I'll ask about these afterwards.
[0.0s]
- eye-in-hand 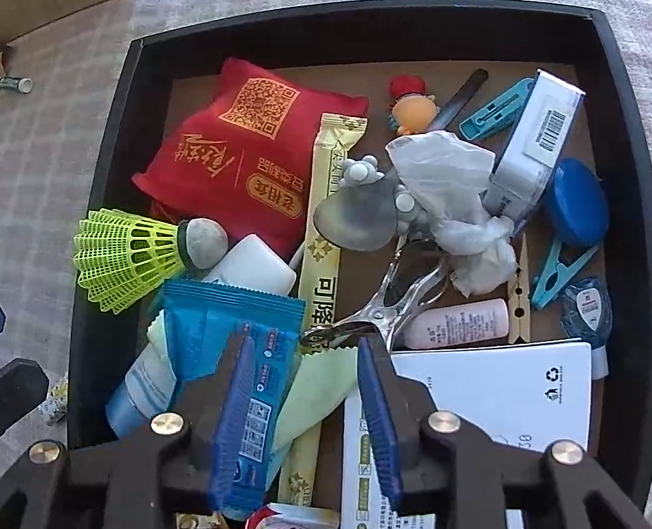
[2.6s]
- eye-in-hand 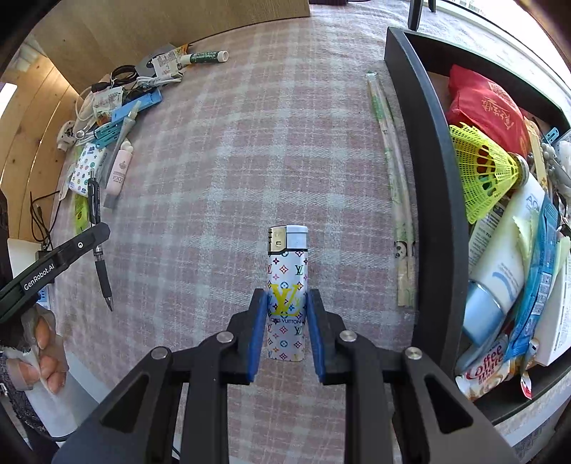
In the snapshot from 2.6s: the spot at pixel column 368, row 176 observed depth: 17.0 cm
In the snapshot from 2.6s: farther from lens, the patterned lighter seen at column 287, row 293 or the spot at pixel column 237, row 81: the spot at pixel column 237, row 81
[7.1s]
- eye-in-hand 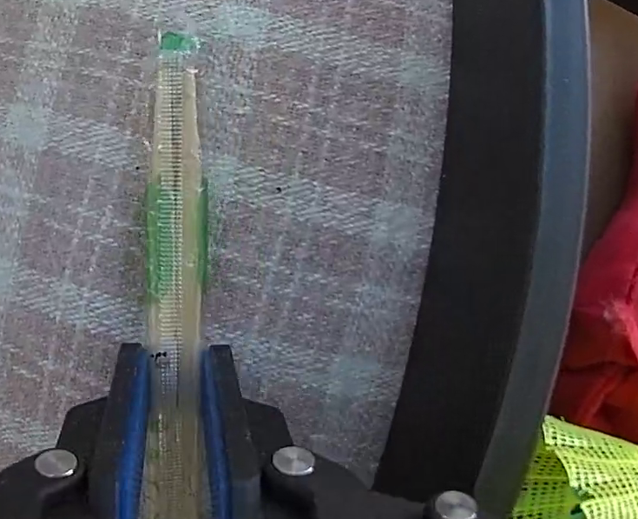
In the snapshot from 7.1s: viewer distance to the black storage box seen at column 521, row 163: 9.5 cm
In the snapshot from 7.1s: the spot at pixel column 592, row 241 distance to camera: 14.1 cm
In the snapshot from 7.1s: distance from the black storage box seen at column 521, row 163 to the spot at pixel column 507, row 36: 2.9 cm
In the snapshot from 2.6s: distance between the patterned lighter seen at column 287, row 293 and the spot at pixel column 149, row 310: 17.7 cm
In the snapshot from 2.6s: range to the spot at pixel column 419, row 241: 15.7 cm
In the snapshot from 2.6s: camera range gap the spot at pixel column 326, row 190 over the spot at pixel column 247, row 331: 9.4 cm
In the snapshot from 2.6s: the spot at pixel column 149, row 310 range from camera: 19.6 cm
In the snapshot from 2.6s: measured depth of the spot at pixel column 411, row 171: 16.4 cm
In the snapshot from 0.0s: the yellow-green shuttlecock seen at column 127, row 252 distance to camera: 19.7 cm
